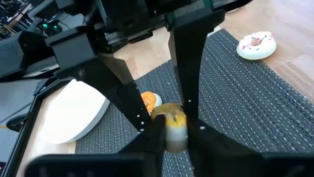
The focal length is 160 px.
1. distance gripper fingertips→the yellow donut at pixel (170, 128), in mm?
21
